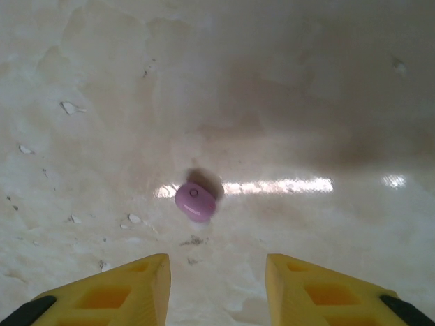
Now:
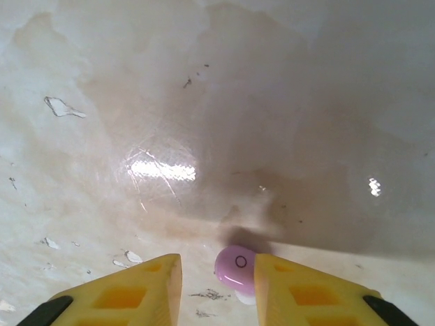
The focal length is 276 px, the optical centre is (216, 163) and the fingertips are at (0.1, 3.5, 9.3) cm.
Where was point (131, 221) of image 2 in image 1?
[127, 187]
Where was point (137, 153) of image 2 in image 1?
[123, 131]
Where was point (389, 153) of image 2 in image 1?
[279, 95]
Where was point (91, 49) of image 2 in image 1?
[84, 64]
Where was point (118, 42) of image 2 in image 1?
[99, 55]
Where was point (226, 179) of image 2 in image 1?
[182, 138]
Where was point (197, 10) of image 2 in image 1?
[141, 26]
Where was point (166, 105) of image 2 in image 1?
[135, 92]
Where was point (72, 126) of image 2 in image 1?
[79, 120]
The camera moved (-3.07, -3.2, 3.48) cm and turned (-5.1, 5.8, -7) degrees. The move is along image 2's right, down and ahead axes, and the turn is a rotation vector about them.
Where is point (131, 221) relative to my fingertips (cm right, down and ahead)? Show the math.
Same point in image 1: (127, 187)
Lens distortion: small
With the camera's turn undone = (127, 187) rotated by (5.1, -5.8, 7) degrees = (94, 150)
Parallax in y = 150 - 221 = -71 px
Pixels from centre = 150 - 163 = -13 px
Depth = (focal length * move down - pixels from centre * move ahead) / parallax = (276 * (-3.2) - (-13) * 3.48) / (-71) = (-883.2 - (-45.24)) / (-71) = -837.96 / (-71) = 11.8 cm
Right of the camera = (x - centre x) * depth / focal length = (131 - 216) * 11.8 / 276 = -3.6 cm
Down from the camera = (y - centre y) * depth / focal length = (221 - 163) * 11.8 / 276 = 2.5 cm
Offset = (right, down, depth) - fingertips = (-3.6, 2.5, 11.8) - (0.1, 3.5, 9.3) = (-3.7, -1.0, 2.5) cm
Between the fingers? no
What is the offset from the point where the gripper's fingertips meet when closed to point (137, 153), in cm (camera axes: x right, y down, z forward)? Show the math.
Same point in image 1: (123, 131)
Lens distortion: small
With the camera's turn undone = (123, 131) rotated by (5.1, -5.8, 7) degrees = (95, 90)
Parallax in y = 90 - 153 = -63 px
Pixels from centre = 90 - 163 = -73 px
Depth = (focal length * move down - pixels from centre * move ahead) / parallax = (276 * (-3.2) - (-73) * 3.48) / (-63) = (-883.2 - (-254.04)) / (-63) = -629.16 / (-63) = 10.0 cm
Right of the camera = (x - centre x) * depth / focal length = (137 - 216) * 10.0 / 276 = -2.9 cm
Down from the camera = (y - centre y) * depth / focal length = (153 - 163) * 10.0 / 276 = -0.4 cm
Offset = (right, down, depth) - fingertips = (-2.9, -0.4, 10.0) - (0.1, 3.5, 9.3) = (-3.0, -3.9, 0.7) cm
Between the fingers? no
